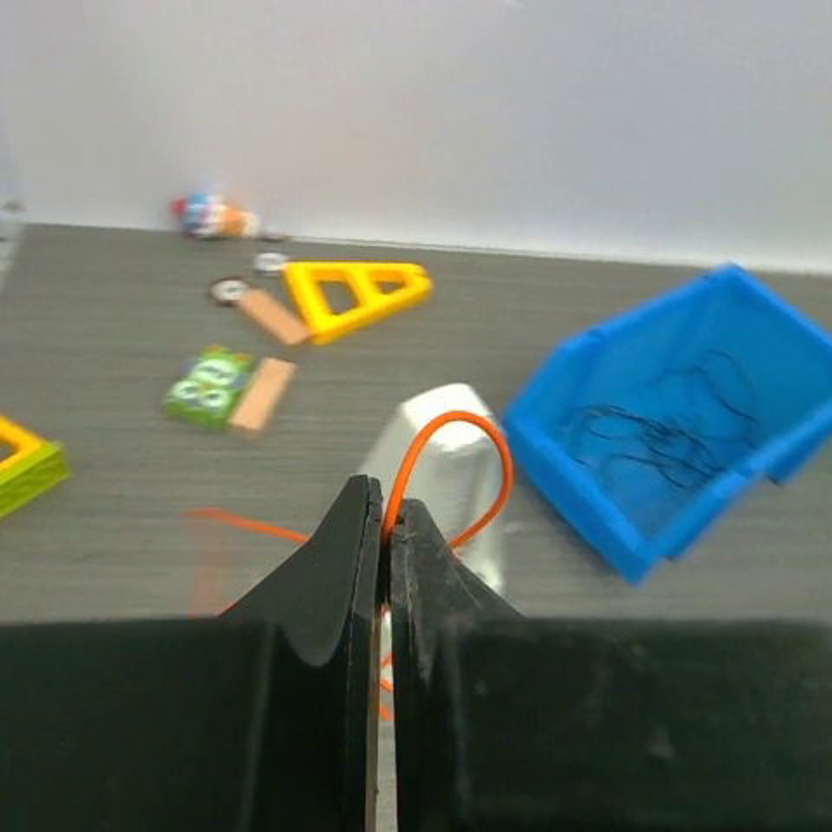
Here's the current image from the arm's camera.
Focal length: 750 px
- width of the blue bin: 15 cm
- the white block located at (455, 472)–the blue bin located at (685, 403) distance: 37 cm
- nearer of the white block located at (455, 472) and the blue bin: The white block
